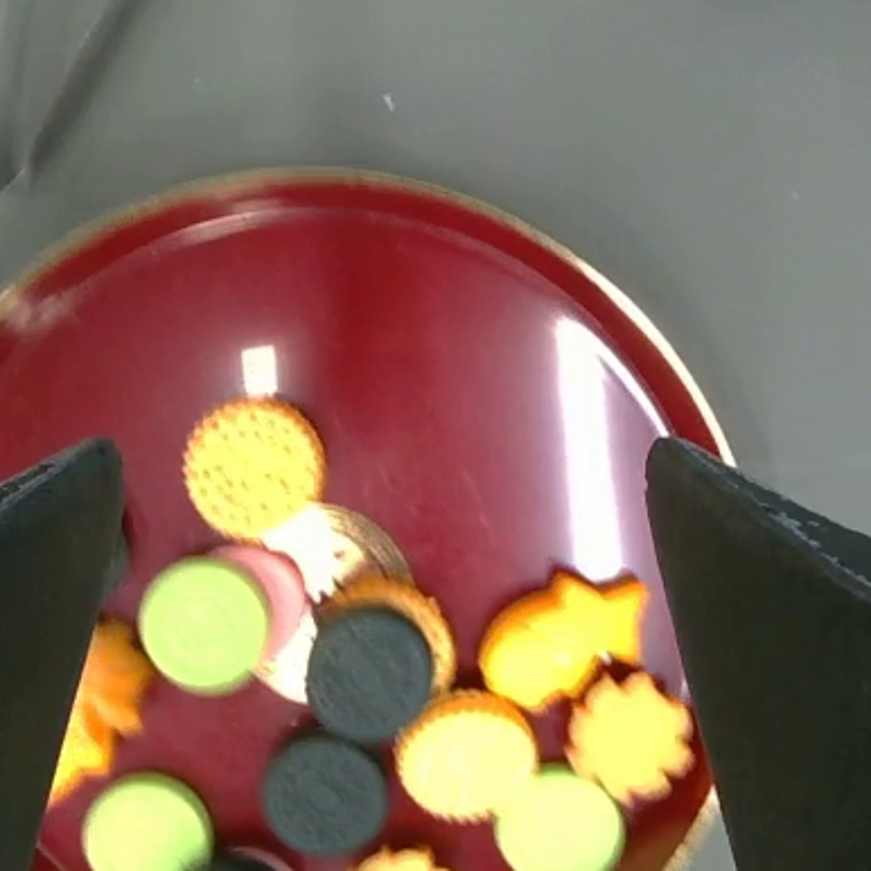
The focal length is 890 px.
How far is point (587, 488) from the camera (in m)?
0.32
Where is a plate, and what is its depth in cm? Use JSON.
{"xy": [486, 386], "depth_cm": 31.6}
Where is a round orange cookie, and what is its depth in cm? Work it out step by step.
Position in the image: (256, 454)
Edge pixels: (194, 502), (311, 424)
Apparent size = √((311 - 194)² + (502 - 424)²) = 141 px
True size ≈ 4.9 cm
Distance from the camera = focal length × true size / apparent size = 890 × 4.9 / 141 = 30.9 cm
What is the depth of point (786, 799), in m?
0.10
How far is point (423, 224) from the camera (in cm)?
30.7
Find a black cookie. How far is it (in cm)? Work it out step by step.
Position in the image: (371, 662)
Edge pixels: (370, 608), (370, 743)
Apparent size = 743 - 608 = 135 px
True size ≈ 4.7 cm
Distance from the camera = focal length × true size / apparent size = 890 × 4.7 / 135 = 31.0 cm
